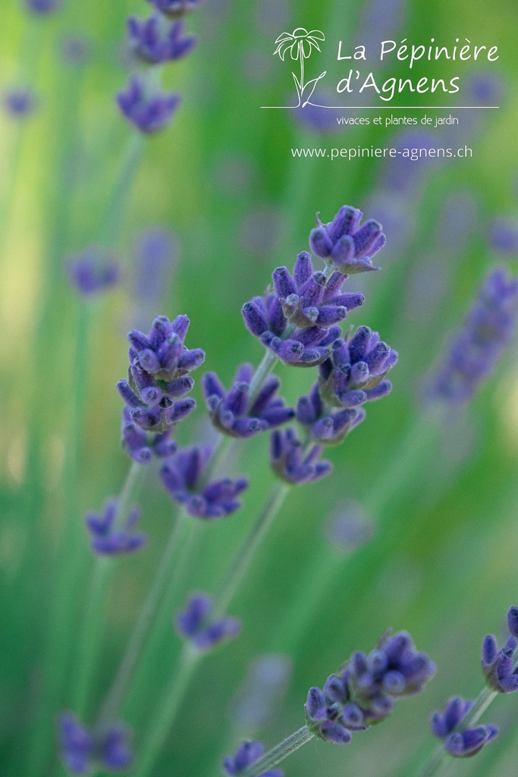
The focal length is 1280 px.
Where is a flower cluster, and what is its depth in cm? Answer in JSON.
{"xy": [158, 378], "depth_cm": 19.4}
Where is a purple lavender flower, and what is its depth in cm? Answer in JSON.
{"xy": [368, 688], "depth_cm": 18.8}
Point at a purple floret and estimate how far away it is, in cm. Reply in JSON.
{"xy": [240, 407], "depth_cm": 21.3}
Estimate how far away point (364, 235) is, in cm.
19.9
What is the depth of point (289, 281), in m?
0.201
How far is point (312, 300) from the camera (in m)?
0.198
